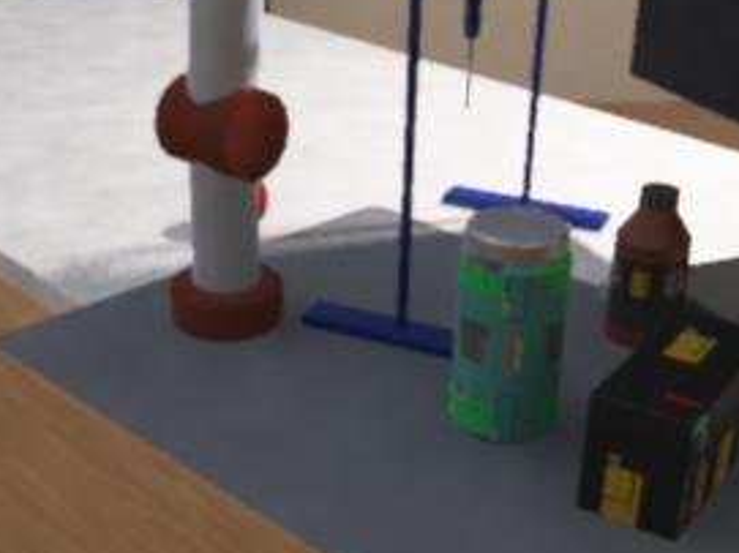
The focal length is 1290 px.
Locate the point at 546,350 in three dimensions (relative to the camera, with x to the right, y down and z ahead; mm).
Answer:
(115, 48, 842)

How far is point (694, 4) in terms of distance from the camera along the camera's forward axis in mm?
1115

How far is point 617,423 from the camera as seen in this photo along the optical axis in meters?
0.767

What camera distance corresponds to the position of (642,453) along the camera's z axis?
2.508 feet

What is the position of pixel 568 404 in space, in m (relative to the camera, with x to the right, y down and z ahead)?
(0.142, 0.092, 0.922)

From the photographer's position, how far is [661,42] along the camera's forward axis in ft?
3.818

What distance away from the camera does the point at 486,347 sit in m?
0.839

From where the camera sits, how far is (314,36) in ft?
6.123

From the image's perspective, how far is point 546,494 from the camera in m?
0.817

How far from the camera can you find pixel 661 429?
0.752 m

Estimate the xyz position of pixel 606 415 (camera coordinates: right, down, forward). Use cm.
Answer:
(14.1, 8.3, 76.9)

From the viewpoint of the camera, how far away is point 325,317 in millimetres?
1014
